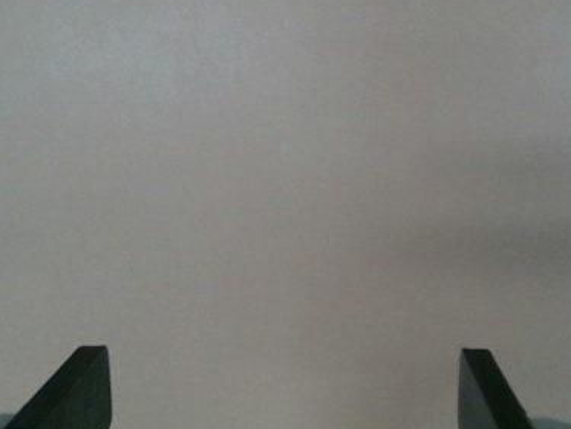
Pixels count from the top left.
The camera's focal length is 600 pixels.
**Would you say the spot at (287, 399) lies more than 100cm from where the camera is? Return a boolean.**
false

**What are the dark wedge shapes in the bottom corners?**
They look like the fingers of the gripper the camera is mounted on.

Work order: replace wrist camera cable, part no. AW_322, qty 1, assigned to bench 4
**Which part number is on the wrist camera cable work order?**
AW_322

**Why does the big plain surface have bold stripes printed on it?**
It has no bold stripes; it's a plain greyish-beige surface with only soft shading.

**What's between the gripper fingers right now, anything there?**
Nothing is between the fingers, just a plain greyish surface behind them.

